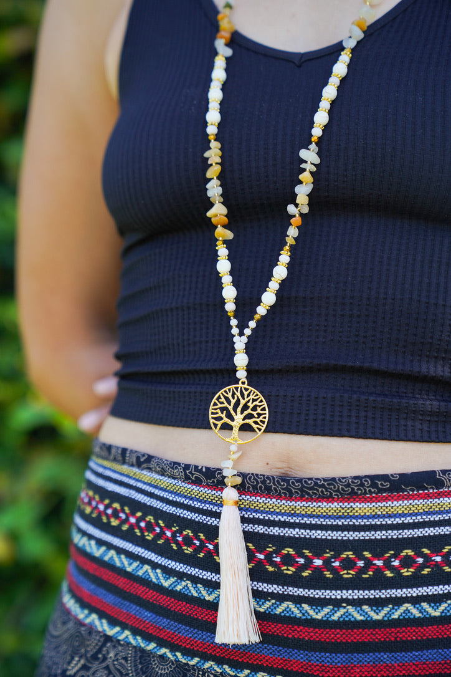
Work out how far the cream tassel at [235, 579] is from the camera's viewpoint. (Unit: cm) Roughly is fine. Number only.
49

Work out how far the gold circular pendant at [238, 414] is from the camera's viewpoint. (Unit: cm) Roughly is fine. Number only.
53

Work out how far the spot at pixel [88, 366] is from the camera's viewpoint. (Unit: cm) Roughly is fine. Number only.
76

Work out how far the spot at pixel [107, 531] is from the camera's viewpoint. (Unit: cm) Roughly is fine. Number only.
56

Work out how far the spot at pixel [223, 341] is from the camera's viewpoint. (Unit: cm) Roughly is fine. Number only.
55

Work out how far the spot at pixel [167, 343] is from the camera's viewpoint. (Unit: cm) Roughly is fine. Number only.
58

